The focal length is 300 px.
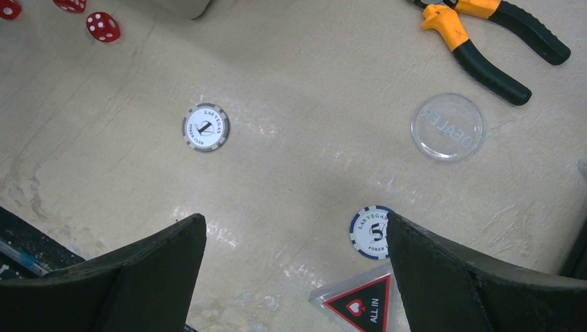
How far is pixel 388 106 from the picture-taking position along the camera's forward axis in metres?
0.227

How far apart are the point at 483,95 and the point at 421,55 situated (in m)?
0.054

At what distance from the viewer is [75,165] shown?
0.264m

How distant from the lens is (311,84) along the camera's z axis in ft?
0.773

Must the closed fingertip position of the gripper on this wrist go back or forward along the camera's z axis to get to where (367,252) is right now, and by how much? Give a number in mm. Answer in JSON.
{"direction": "forward", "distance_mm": 75}

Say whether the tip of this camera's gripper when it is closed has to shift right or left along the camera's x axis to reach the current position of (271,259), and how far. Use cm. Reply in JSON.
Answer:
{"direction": "left", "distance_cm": 2.0}

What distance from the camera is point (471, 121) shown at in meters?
0.216

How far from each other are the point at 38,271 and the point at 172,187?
15.0 centimetres

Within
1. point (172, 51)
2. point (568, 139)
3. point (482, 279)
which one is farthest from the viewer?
point (172, 51)

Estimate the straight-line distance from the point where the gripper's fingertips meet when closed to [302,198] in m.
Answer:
0.086

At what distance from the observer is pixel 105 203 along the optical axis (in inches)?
10.17

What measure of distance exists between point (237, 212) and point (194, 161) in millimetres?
56

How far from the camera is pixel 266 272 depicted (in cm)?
23.6

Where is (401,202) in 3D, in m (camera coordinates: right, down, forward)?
(0.076, 0.024, 0.223)

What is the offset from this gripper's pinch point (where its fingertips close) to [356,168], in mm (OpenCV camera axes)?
(46, -27, 81)

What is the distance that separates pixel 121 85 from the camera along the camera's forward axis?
0.259m

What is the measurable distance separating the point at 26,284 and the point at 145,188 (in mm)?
217

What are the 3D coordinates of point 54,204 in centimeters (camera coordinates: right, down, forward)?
(-21.9, 3.1, 26.6)

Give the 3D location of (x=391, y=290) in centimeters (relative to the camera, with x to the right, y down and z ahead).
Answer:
(6.7, 8.7, 21.7)

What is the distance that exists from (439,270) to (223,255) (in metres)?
0.185

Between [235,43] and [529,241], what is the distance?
0.267 metres

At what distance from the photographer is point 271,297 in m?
0.235

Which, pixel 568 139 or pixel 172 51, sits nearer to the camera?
pixel 568 139

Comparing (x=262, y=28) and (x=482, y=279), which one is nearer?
(x=482, y=279)

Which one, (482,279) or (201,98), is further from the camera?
(201,98)

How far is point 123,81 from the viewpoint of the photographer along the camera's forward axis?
259 millimetres

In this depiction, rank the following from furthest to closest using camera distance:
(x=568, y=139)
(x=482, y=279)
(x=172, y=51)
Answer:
(x=172, y=51) → (x=568, y=139) → (x=482, y=279)
